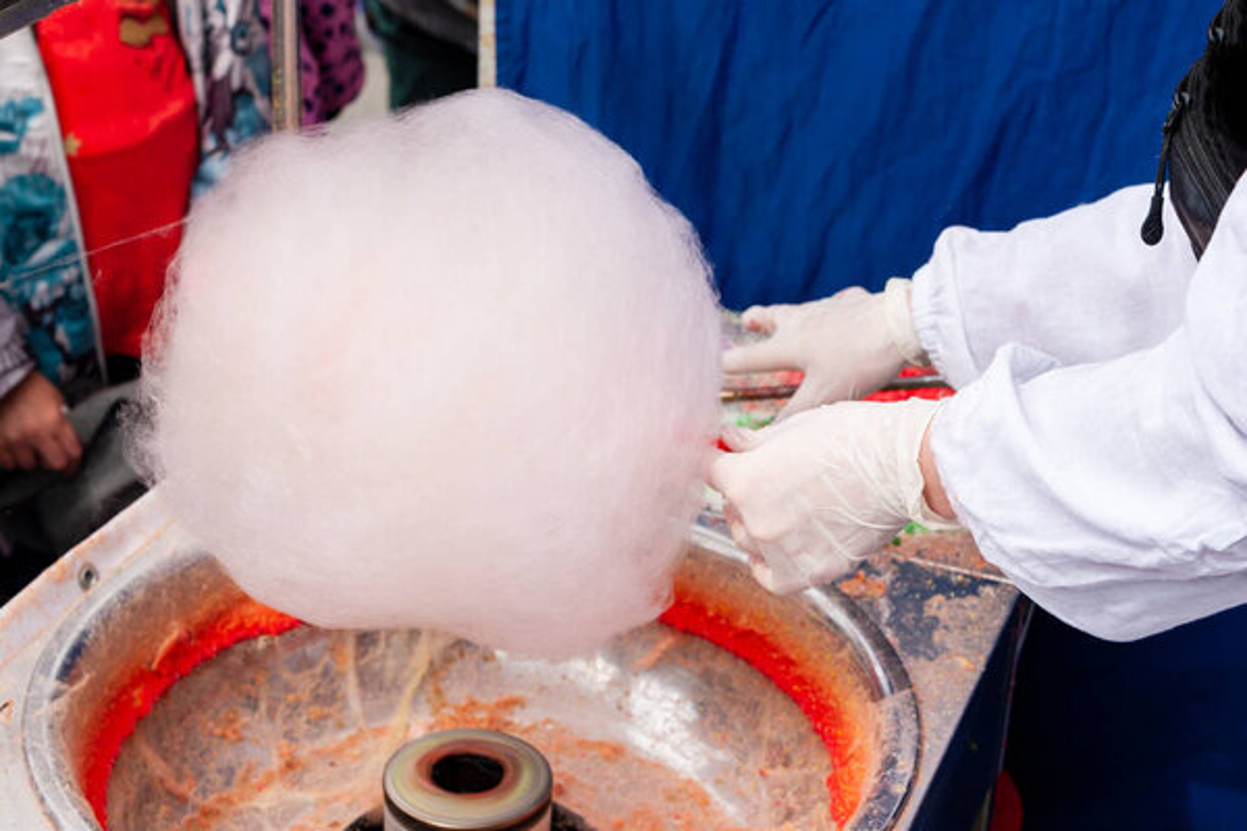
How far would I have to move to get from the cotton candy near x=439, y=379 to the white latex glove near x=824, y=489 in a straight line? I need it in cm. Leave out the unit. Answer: 23.5
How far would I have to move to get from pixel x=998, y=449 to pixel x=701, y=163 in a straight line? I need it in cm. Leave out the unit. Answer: 59.2
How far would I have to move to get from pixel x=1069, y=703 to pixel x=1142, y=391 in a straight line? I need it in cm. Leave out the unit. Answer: 61.1
